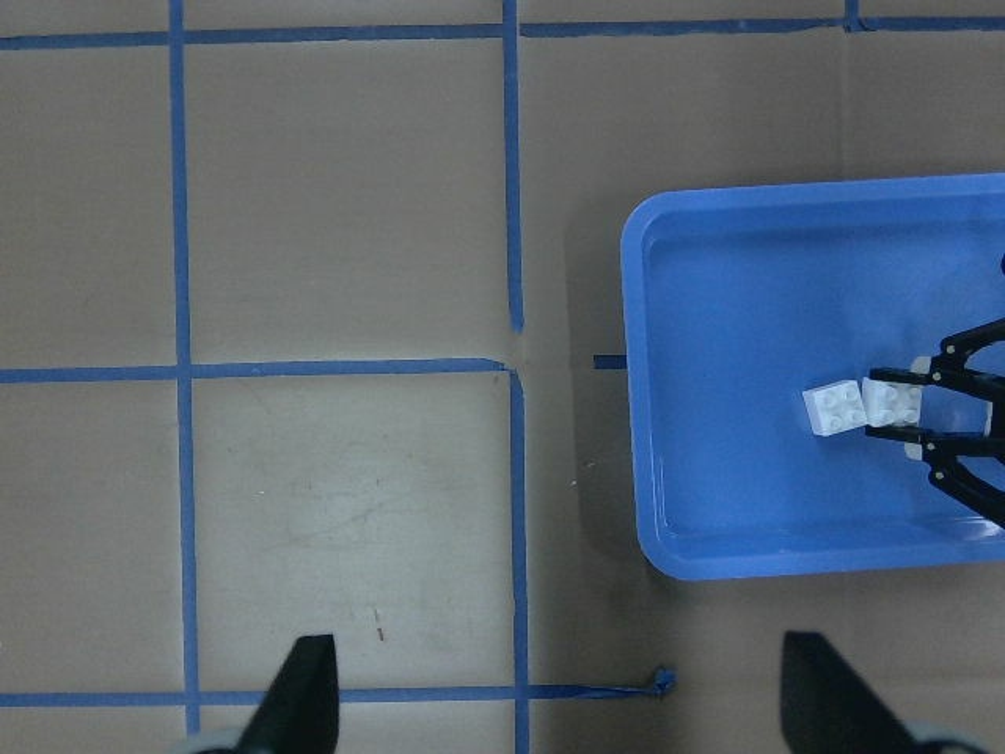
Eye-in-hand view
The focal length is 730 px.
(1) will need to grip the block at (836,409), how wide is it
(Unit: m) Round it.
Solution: 0.04 m
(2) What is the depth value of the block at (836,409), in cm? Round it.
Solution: 51 cm
